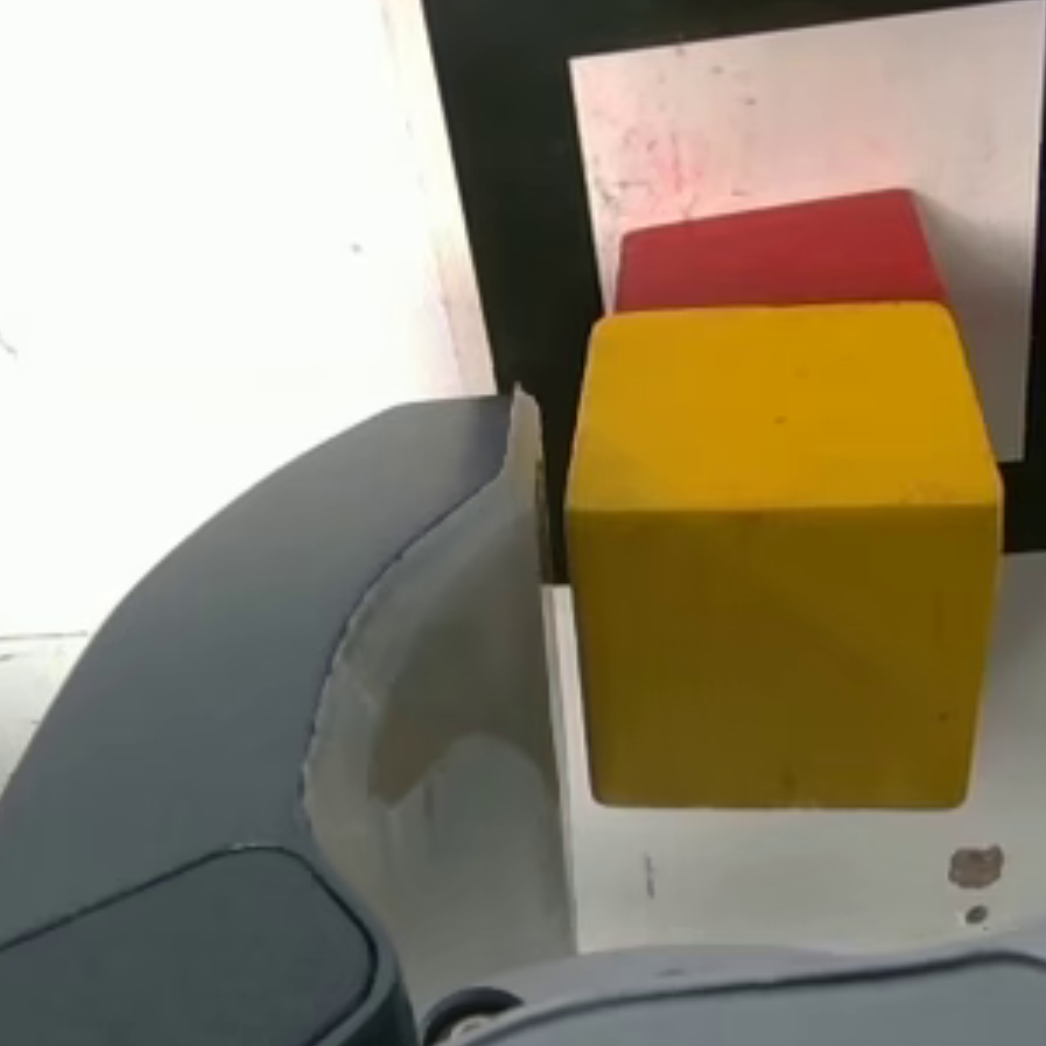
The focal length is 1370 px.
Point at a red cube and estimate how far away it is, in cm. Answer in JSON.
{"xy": [778, 253], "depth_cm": 18.1}
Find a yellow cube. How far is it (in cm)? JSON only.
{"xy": [778, 557], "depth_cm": 12.3}
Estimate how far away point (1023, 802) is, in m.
0.26
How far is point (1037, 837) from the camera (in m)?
0.26
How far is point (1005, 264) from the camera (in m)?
0.19
